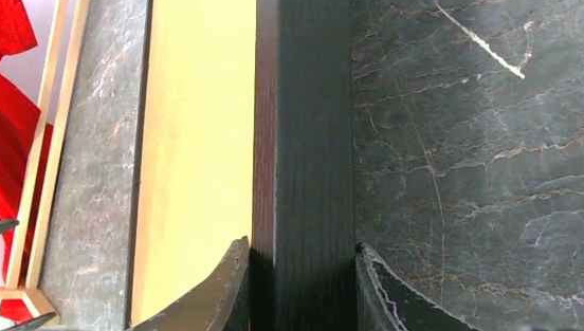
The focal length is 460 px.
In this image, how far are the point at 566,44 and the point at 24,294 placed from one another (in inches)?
29.82

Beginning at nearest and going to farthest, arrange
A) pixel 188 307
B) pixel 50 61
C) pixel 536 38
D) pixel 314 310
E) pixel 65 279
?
pixel 188 307, pixel 314 310, pixel 536 38, pixel 65 279, pixel 50 61

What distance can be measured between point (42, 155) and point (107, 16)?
0.234 m

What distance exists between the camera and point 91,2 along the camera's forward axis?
29.17 inches

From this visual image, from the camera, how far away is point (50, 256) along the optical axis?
697mm

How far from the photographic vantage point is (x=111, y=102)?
597 millimetres

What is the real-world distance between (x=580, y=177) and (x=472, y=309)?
2.76 inches

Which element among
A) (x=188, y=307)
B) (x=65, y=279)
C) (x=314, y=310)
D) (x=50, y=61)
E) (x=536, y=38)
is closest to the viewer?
(x=188, y=307)

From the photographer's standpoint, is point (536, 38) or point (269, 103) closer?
point (269, 103)

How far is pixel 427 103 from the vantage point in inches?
9.08

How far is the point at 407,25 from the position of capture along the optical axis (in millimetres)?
249

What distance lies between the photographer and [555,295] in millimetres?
169

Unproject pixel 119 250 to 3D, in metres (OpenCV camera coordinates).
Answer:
(-0.188, 0.093, 0.501)

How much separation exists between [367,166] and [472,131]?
0.062m

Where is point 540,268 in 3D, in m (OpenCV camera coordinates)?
(0.099, 0.041, 0.175)

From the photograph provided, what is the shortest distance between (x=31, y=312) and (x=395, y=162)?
62.2cm

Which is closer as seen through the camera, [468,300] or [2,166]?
[468,300]

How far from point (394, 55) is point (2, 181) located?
64.1cm

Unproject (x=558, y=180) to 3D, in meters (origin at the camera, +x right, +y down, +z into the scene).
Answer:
(0.106, 0.006, 0.177)

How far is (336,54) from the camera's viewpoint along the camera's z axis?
0.140 metres

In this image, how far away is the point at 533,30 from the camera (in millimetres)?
196

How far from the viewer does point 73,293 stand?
0.594 metres

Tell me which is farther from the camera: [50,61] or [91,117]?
[50,61]
